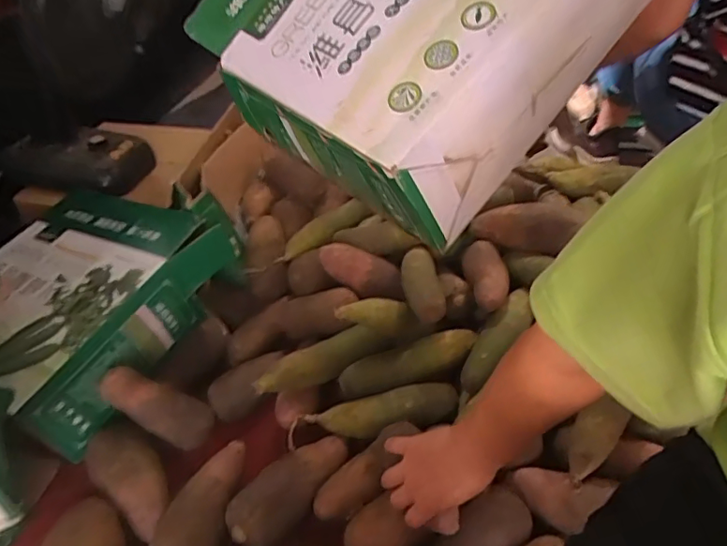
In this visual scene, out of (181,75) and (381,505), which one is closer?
(381,505)

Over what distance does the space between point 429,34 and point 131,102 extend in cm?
92.8

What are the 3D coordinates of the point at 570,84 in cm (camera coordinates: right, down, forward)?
(18.9, -17.2, 49.8)

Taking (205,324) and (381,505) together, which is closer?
(381,505)

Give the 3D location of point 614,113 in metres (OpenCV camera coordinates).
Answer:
(0.612, -0.390, 1.329)

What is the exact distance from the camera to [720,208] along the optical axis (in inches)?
8.69

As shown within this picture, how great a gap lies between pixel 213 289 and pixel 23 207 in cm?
44.9

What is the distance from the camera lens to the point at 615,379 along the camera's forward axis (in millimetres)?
337

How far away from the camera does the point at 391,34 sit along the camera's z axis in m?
0.456

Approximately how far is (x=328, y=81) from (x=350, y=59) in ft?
0.089

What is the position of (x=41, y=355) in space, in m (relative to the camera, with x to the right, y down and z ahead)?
(-0.427, 0.109, 0.723)

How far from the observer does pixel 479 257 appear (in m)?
0.859

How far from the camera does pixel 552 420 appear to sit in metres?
0.440

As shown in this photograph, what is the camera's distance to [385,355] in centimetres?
79.4

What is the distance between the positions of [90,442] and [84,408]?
4.6 centimetres

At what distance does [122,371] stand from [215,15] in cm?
46.0

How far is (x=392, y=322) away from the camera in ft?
2.569

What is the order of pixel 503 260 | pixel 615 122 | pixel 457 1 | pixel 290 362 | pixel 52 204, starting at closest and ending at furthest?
1. pixel 457 1
2. pixel 290 362
3. pixel 503 260
4. pixel 52 204
5. pixel 615 122

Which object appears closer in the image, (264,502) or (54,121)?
(264,502)

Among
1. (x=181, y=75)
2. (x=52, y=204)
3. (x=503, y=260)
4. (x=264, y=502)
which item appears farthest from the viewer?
(x=181, y=75)

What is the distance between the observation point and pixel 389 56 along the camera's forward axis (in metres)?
0.445

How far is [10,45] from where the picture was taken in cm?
100.8

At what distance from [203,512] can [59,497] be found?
0.228m
